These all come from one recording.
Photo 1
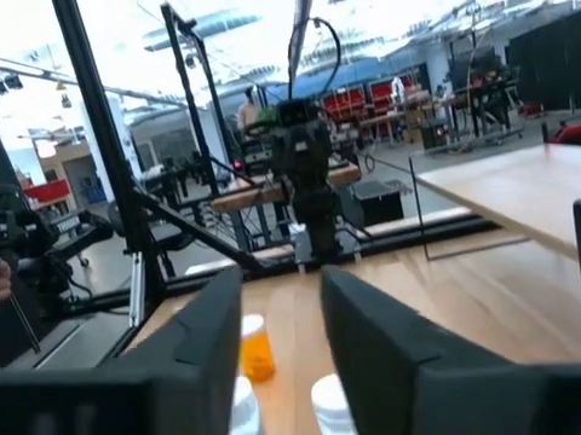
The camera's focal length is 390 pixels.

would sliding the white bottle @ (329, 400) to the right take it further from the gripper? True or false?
true
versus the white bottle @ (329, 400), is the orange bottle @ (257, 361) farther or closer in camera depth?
farther
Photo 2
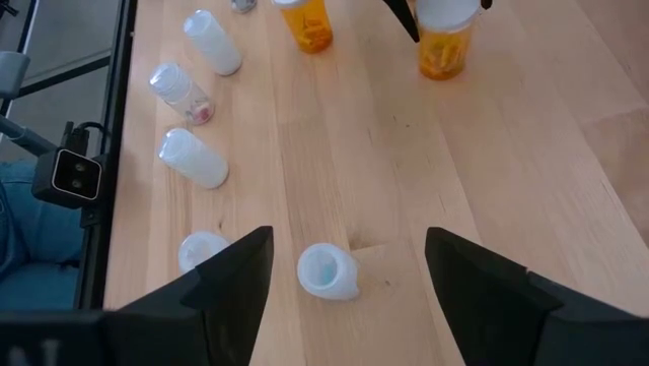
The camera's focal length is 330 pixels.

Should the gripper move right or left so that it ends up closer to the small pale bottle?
left
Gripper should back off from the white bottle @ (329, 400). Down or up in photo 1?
up
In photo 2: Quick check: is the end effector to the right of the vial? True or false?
true
